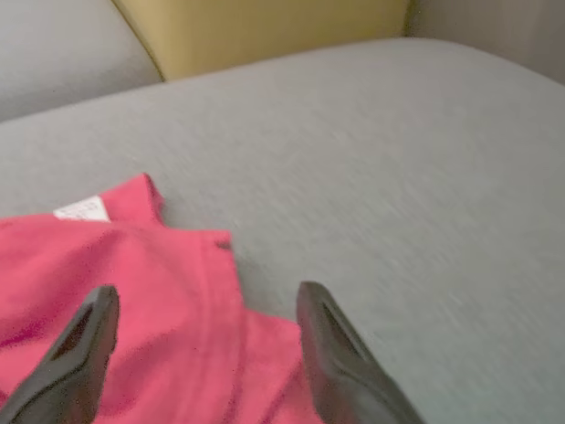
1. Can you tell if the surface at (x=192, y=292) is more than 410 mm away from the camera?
no
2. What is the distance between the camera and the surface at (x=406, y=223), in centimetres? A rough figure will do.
26
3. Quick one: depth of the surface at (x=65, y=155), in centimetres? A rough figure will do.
31
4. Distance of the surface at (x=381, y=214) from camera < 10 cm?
no
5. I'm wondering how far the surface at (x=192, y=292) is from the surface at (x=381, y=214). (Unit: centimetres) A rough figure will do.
13
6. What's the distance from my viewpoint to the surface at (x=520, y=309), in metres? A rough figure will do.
0.22
